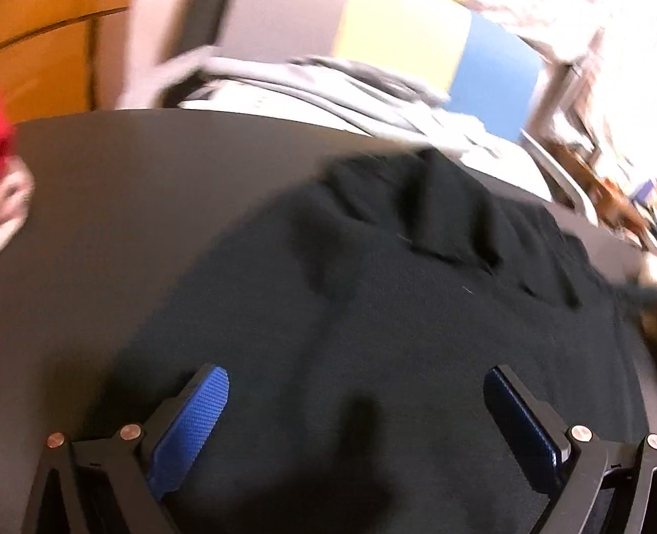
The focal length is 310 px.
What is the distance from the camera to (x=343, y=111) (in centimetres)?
68.5

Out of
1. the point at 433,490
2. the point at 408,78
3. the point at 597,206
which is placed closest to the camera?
the point at 433,490

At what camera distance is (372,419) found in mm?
145

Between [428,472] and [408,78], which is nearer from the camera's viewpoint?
[428,472]

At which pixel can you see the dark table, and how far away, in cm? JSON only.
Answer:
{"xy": [129, 183], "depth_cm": 24.9}

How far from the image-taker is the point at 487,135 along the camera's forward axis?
0.821m

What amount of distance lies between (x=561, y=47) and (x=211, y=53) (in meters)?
1.319

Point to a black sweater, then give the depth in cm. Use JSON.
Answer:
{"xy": [406, 314], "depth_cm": 19.5}

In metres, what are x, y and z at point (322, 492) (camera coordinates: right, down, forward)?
(-0.005, 0.103, 0.115)

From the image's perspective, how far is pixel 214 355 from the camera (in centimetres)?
15.4

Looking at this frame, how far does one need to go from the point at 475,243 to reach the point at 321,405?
182 millimetres

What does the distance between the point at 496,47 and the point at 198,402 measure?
4.006ft

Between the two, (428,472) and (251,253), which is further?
(251,253)

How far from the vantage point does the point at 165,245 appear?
0.212 meters

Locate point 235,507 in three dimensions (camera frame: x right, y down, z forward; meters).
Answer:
(-0.044, 0.106, 0.102)

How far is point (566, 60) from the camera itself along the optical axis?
0.791m

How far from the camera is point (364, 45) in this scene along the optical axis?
30.39 inches

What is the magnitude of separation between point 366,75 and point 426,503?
3.014 ft

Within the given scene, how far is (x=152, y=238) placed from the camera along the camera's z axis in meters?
0.213
